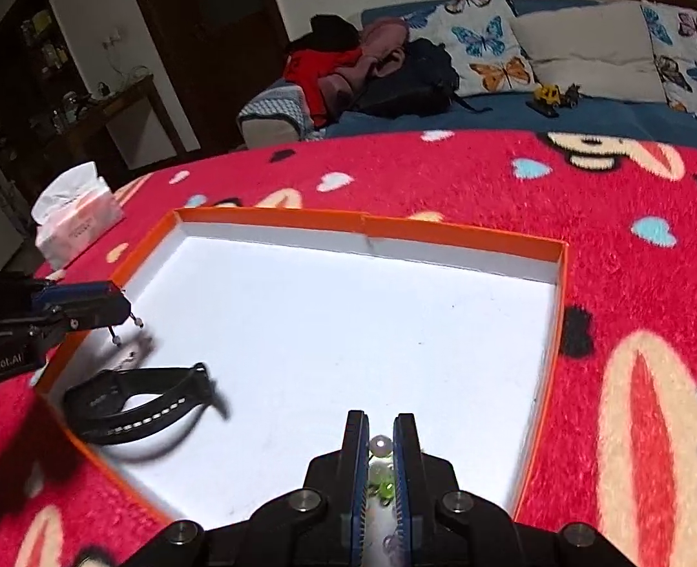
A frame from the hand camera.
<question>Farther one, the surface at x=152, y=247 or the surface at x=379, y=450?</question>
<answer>The surface at x=152, y=247.</answer>
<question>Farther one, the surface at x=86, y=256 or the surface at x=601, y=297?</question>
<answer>The surface at x=86, y=256.</answer>
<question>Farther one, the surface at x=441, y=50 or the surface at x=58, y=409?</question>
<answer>The surface at x=441, y=50.</answer>
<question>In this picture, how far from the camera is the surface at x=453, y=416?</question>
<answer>About 0.160 metres.</answer>
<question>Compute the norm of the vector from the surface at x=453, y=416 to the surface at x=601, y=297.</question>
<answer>About 0.104 metres.</answer>
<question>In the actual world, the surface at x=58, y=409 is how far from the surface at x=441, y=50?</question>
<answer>About 1.525 metres.</answer>
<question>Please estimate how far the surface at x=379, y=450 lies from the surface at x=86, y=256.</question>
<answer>About 0.437 metres.</answer>
